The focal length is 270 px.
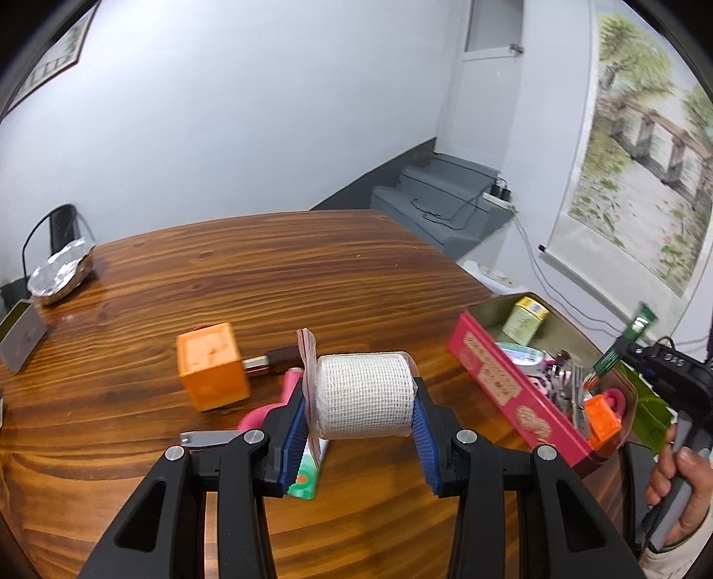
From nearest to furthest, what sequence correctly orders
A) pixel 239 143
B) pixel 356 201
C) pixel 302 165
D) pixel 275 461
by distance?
1. pixel 275 461
2. pixel 239 143
3. pixel 302 165
4. pixel 356 201

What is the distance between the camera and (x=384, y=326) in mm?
354

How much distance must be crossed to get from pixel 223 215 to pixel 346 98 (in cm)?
113.5

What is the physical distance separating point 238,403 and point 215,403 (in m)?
0.023

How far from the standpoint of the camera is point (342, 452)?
21.1cm

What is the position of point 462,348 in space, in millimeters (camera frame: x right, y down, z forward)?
(120, 41, 308)

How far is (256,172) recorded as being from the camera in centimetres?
150.9

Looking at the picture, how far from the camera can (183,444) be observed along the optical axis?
0.170m

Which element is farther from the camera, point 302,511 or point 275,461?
point 302,511

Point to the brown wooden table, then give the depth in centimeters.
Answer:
(249, 276), 40.5 centimeters

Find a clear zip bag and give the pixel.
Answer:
(363,394)

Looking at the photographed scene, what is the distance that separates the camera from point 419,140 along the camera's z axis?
5.683ft

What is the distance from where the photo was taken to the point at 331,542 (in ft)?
0.481

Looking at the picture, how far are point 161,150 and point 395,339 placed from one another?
6.040 ft

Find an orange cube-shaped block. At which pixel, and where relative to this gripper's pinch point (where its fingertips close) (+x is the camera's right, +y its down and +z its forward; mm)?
[212, 372], offset (-121, 13, 68)

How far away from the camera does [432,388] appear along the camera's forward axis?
0.279 metres

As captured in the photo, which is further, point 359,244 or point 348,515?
point 359,244

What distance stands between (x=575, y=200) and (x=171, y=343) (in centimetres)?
140.1

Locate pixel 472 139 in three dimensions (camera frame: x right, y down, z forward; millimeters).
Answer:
(746, -1173, 1459)

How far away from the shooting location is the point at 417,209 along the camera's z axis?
5.209 ft
